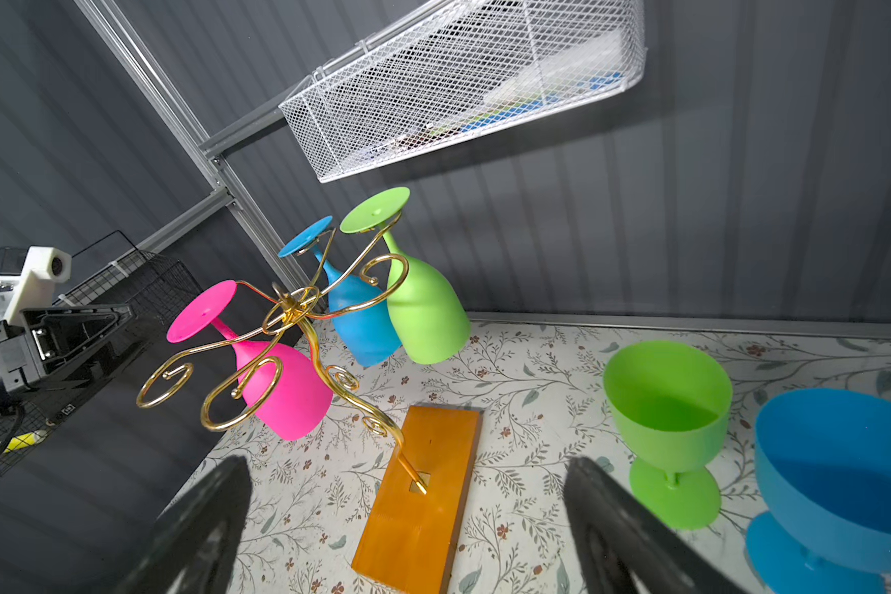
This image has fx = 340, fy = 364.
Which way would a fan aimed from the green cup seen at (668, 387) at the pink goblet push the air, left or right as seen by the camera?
Left.
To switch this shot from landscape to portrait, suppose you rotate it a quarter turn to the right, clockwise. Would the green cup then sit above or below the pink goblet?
Below.
